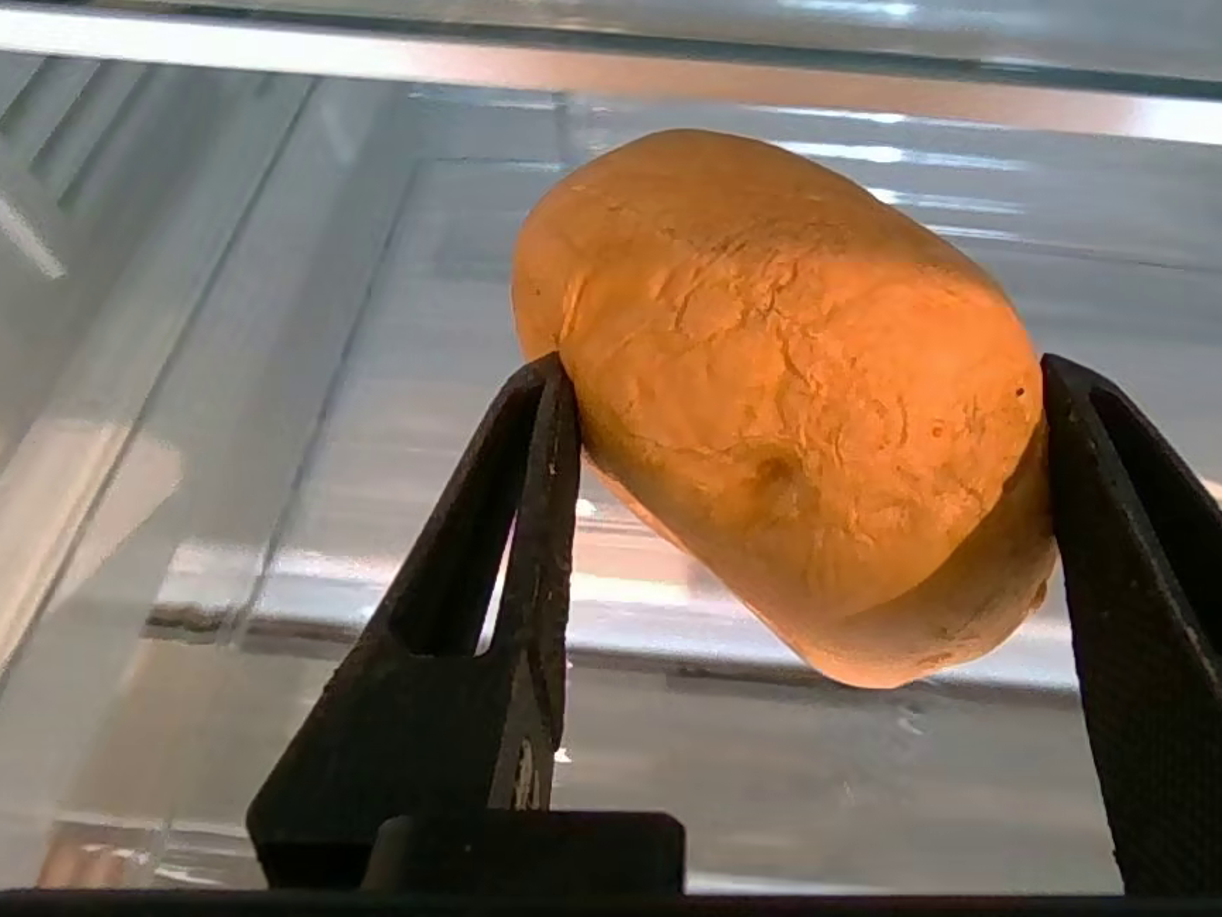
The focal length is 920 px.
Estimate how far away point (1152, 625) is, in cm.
8.2
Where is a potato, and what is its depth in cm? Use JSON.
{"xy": [797, 354], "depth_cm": 10.3}
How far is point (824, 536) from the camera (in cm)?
10.3
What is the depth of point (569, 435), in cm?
10.9
